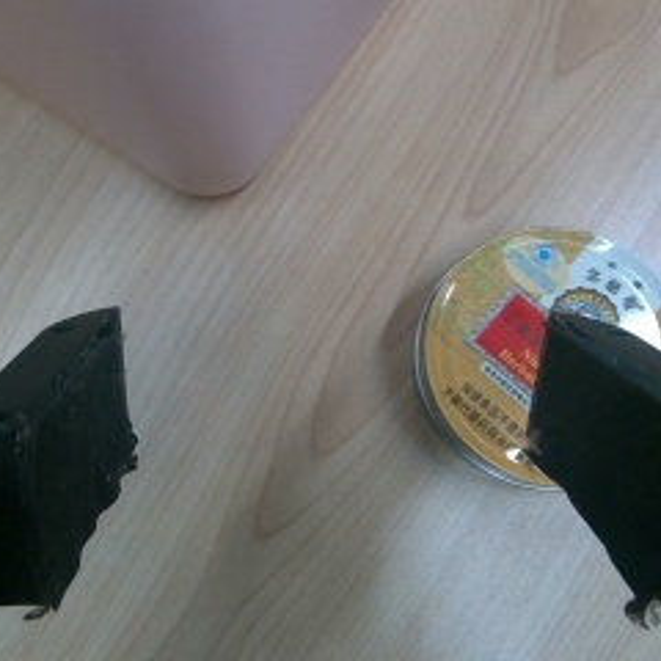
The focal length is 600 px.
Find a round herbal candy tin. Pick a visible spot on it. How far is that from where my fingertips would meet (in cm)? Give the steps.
Where the fingertips would meet: at (326, 370), depth ≈ 11.4 cm
Round herbal candy tin: at (541, 268), depth ≈ 16.0 cm
Forward = object depth − fingertip depth = 16.0 − 11.4 = 4.6 cm
Right of the fingertips ≈ 6.2 cm
Down from the fingertips ≈ -2.4 cm
Total distance = √(forward² + right² + down²) = √(4.6² + 6.2² + (-2.4)²) = 8.1 cm
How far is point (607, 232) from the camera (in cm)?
18.4
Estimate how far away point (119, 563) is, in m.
0.176
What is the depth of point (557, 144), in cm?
19.1
